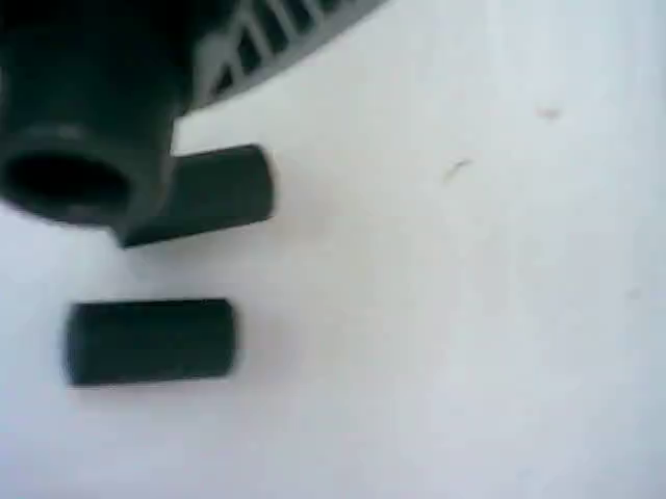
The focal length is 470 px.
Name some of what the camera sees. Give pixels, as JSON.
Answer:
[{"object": "held sleeve", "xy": [73, 172]}]

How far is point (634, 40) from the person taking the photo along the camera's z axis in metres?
0.215
